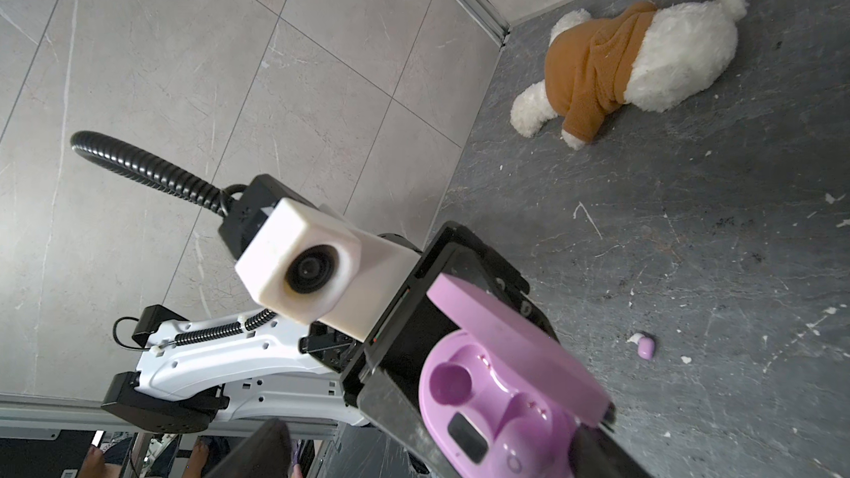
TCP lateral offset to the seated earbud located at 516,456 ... 2.5cm to the right
